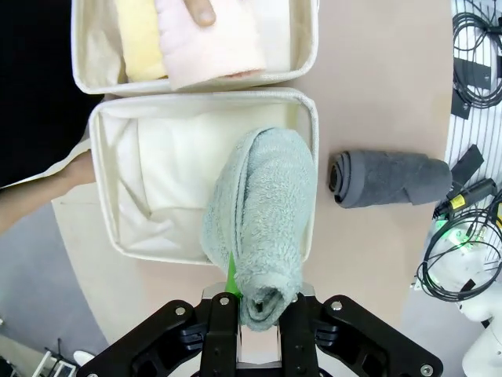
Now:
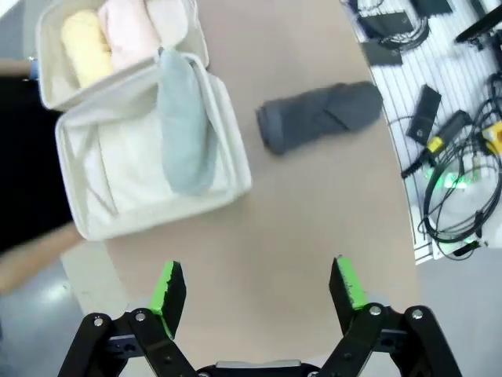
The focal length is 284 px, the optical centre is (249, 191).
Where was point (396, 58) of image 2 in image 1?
[465, 112]
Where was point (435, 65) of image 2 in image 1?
[491, 130]
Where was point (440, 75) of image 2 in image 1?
[491, 140]
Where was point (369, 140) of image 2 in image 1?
[417, 204]
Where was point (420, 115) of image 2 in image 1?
[458, 171]
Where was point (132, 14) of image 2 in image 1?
out of view
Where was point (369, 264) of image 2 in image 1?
[369, 298]
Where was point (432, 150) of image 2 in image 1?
[454, 206]
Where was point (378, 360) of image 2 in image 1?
hidden
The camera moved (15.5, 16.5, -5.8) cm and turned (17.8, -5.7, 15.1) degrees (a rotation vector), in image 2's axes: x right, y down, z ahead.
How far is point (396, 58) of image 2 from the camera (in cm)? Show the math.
Match in image 1: (465, 112)
Lens distortion: too large to triangulate
Depth by eye ≈ 57.5 cm
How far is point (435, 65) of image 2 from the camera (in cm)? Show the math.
Match in image 1: (491, 130)
Lens distortion: too large to triangulate
Depth by eye ≈ 58.1 cm
